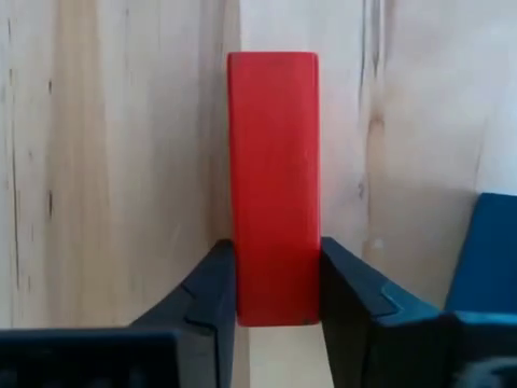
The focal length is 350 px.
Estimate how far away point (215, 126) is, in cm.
10.6
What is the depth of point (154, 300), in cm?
11.2
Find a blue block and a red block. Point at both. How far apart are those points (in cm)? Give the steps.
Blue block: pixel (512, 267), depth: about 9.2 cm
Red block: pixel (273, 162), depth: about 9.0 cm
Gap across the image: about 7.0 cm
Depth gap = 9.2 - 9.0 = 0.2 cm
Straight-line distance = sqrt(gap across the image^2 + depth gap^2) = sqrt(7.0^2 + 0.2^2) = 7.0 cm
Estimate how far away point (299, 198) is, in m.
0.090
